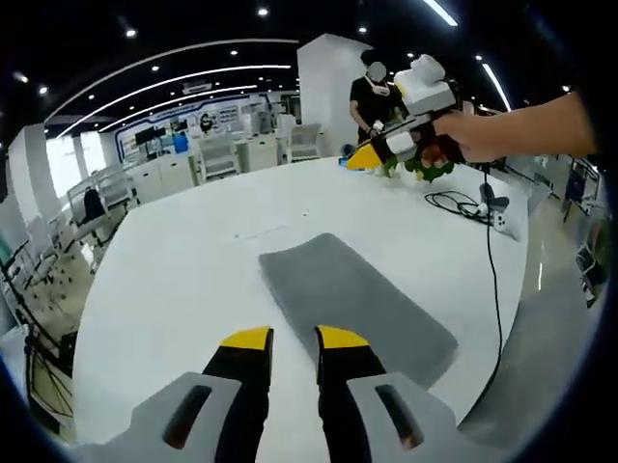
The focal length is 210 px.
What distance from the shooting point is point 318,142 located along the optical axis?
2.773 metres

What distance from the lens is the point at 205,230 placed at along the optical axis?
54.8cm

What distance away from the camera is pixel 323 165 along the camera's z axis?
3.493ft

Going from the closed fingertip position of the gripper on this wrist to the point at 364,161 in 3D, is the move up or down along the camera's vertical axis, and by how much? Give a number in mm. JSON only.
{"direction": "up", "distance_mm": 149}

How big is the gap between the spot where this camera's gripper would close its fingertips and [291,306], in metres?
0.211

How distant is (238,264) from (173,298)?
161mm

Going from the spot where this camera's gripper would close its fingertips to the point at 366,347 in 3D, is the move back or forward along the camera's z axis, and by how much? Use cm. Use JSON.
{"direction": "back", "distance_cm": 4.4}

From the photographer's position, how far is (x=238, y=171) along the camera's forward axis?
8.207 feet

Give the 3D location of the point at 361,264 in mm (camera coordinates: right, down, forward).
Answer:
(114, 57, 386)

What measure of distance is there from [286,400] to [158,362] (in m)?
0.209

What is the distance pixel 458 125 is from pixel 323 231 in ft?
1.286

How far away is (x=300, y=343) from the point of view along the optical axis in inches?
10.51

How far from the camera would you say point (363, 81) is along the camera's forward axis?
1.372 meters

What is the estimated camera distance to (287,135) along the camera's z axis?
2671 mm

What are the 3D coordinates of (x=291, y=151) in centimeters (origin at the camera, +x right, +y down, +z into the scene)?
(-16.2, -113.6, 262.1)

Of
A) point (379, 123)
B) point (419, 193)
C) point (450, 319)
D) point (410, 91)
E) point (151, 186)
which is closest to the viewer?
point (410, 91)

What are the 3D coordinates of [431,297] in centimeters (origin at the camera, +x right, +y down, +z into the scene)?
(23.5, 11.4, 31.0)

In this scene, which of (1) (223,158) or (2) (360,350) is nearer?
(2) (360,350)

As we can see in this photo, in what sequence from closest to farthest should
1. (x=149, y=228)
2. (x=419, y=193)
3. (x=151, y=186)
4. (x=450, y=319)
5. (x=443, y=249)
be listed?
(x=450, y=319), (x=443, y=249), (x=149, y=228), (x=419, y=193), (x=151, y=186)

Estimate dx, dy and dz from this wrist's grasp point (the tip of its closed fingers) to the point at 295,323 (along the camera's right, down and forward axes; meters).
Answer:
(-0.008, 0.085, 0.171)

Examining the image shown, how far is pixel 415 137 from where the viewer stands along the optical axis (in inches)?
8.09

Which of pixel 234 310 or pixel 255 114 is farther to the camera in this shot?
pixel 255 114

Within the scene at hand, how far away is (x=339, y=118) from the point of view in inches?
105.52

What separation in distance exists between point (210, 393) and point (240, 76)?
22.938 feet

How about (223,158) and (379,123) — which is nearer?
(379,123)

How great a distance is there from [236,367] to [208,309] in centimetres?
29.9

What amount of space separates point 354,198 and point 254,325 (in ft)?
1.766
